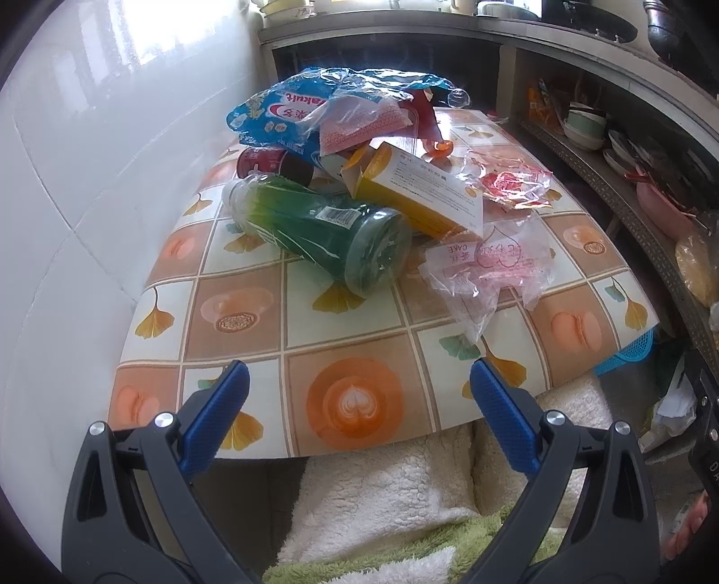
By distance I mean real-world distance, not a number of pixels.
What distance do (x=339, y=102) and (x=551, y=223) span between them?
26.0cm

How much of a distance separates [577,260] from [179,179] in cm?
61.5

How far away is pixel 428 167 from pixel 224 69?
74.5cm

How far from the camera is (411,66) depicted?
1.107 m

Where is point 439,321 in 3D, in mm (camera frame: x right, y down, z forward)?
(56, 25, 190)

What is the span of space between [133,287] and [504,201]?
1.566ft

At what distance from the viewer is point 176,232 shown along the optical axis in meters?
0.306

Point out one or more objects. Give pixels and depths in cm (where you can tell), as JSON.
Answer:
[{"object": "bench", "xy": [355, 355], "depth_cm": 18.0}, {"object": "clear pink-printed bag", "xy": [490, 265]}, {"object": "yellow box", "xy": [423, 193], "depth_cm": 20.2}, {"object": "green bottle", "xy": [324, 229], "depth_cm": 17.9}, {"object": "blue snack wrapper", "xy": [279, 117], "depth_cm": 22.9}]

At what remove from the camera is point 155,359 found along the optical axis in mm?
183

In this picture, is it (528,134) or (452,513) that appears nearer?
(452,513)

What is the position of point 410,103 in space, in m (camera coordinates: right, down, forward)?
(0.045, -0.169, 0.211)

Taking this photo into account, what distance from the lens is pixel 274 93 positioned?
22.4 cm

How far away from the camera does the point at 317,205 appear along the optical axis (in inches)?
7.59

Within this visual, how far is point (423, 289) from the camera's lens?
20.7 cm

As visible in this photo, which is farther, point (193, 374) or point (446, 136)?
point (446, 136)

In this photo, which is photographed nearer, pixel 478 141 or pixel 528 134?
pixel 478 141

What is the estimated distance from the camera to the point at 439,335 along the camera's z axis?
18.4cm

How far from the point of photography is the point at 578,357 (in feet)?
0.532
